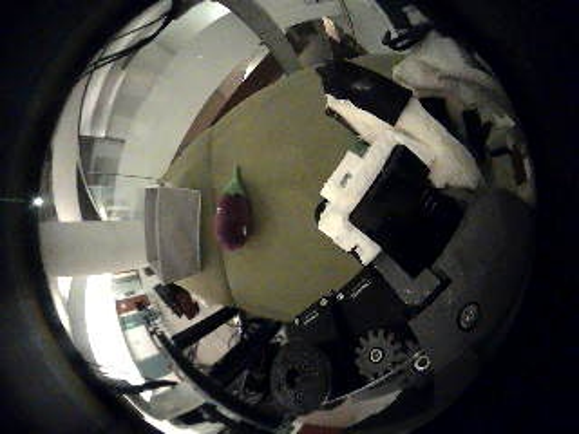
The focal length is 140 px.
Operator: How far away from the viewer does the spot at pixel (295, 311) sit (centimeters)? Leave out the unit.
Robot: 31.2
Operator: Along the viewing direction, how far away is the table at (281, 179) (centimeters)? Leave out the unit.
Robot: 32.6
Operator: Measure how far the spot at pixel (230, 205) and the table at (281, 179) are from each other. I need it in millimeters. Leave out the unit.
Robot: 133
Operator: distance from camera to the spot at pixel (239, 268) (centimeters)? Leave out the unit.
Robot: 38.7
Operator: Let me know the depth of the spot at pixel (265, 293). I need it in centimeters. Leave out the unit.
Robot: 35.0
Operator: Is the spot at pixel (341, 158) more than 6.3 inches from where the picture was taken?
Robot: yes
